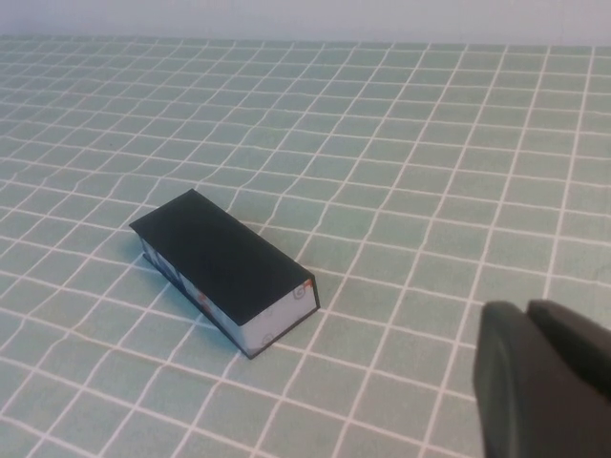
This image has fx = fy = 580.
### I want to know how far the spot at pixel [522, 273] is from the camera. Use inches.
18 in

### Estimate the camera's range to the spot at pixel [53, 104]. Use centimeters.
82 cm

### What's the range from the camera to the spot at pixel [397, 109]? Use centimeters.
68 cm

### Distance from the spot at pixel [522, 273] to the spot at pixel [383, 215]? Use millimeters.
135 mm

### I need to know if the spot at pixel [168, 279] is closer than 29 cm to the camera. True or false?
false

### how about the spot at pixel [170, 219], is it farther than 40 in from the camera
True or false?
false

